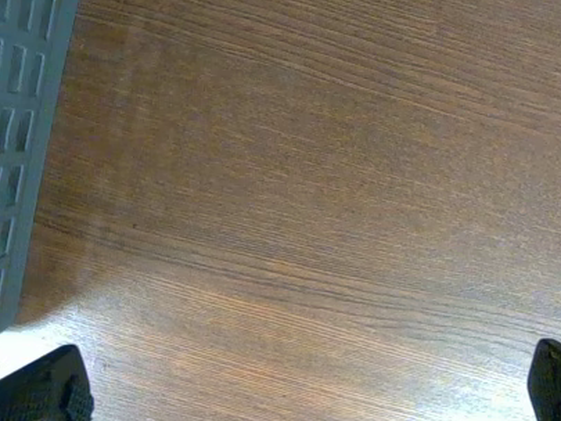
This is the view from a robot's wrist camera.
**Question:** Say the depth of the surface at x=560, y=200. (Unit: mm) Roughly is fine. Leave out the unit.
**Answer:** 320

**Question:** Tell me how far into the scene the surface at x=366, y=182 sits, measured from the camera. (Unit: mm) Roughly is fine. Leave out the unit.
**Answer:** 335

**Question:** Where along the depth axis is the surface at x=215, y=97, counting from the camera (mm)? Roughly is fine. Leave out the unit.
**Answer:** 341

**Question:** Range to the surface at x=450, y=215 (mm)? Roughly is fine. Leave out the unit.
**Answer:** 330

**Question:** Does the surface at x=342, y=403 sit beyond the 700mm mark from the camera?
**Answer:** no

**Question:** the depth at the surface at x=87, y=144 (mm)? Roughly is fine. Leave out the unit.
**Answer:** 355

